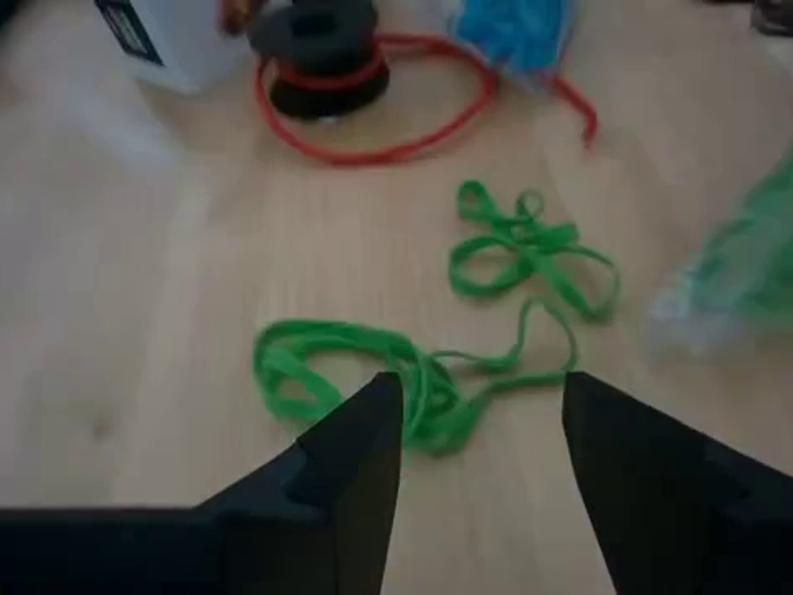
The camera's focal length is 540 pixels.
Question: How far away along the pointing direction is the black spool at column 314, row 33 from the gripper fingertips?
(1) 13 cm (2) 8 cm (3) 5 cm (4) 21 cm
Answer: (4) 21 cm

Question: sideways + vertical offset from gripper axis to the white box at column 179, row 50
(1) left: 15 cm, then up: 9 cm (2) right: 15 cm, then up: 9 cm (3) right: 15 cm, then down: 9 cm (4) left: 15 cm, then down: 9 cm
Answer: (1) left: 15 cm, then up: 9 cm

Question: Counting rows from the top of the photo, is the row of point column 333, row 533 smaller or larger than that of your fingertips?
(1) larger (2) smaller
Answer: (1) larger

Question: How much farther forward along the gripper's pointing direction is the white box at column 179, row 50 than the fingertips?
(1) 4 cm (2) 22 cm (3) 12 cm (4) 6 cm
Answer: (2) 22 cm

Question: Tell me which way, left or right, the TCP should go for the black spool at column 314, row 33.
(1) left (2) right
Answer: (1) left

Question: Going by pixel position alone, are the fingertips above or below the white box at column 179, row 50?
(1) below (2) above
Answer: (1) below

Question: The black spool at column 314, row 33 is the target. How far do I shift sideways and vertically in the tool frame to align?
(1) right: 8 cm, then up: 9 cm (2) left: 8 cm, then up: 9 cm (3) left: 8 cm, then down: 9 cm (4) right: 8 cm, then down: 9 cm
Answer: (2) left: 8 cm, then up: 9 cm

